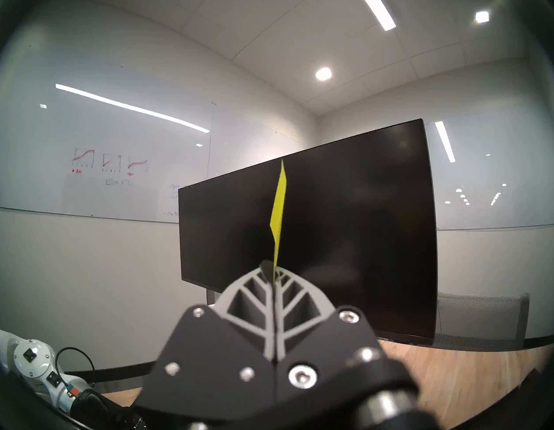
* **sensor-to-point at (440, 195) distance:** 2.15 m
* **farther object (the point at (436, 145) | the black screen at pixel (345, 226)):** the point at (436, 145)
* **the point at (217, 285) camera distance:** 0.66 m
